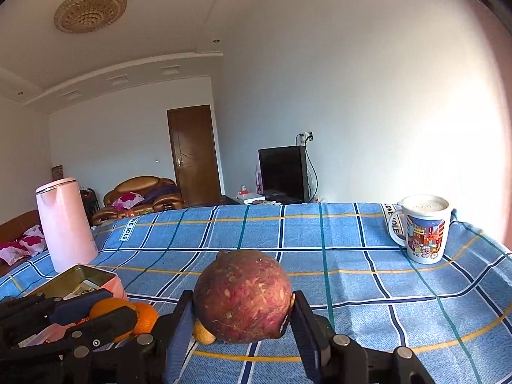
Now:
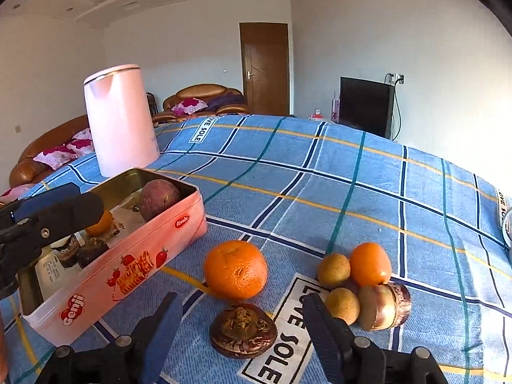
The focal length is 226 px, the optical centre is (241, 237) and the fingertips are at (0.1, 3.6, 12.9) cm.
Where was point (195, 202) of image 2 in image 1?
[115, 284]
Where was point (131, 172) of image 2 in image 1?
[76, 268]
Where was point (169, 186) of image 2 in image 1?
[103, 276]
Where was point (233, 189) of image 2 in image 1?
[147, 273]
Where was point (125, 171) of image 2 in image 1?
[71, 267]
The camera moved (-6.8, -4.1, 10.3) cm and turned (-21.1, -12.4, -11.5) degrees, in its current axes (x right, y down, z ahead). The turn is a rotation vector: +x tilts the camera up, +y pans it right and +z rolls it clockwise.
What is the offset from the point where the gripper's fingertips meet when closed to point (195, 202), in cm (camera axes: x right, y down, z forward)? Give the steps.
Match in image 1: (115, 284)
Lens distortion: too large to triangulate
Estimated depth ≈ 20.4 cm
Right of the camera = (x − centre x) × depth / focal length = (195 − 241) × 20.4 / 226 = -4.2 cm
Down from the camera = (y − centre y) × depth / focal length = (202 − 237) × 20.4 / 226 = -3.2 cm
From the fingertips = (right, down, depth) − fingertips = (-4.2, -3.2, 20.4) − (0.1, 3.6, 12.9) = (-4.3, -6.8, 7.5) cm
Would closing now pinch that exact spot? no
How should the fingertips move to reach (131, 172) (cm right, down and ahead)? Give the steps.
Match in image 1: (76, 268)
Lens distortion: too large to triangulate
Estimated depth ≈ 28.0 cm
Right of the camera ≈ -15.5 cm
Down from the camera ≈ -9.1 cm
From the fingertips = (right, down, depth) − fingertips = (-15.5, -9.1, 28.0) − (0.1, 3.6, 12.9) = (-15.6, -12.7, 15.1) cm
Would closing now pinch that exact spot? no
